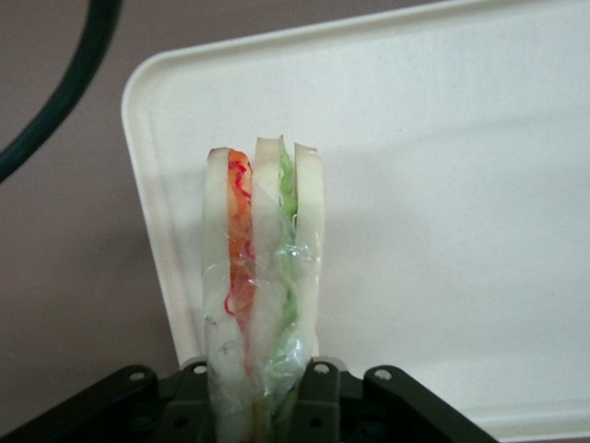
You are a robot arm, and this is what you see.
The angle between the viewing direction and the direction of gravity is 12°.
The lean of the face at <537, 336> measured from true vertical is 89°.
